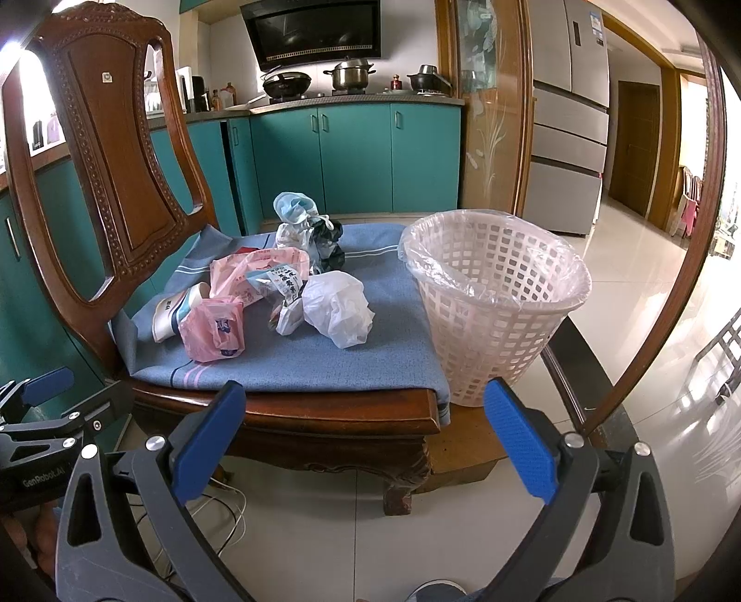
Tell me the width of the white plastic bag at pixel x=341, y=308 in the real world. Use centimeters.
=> 7.7
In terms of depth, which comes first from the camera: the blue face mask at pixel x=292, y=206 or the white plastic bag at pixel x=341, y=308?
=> white plastic bag
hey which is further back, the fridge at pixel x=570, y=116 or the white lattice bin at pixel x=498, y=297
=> fridge
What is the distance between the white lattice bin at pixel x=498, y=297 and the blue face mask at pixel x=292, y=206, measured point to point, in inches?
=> 12.0
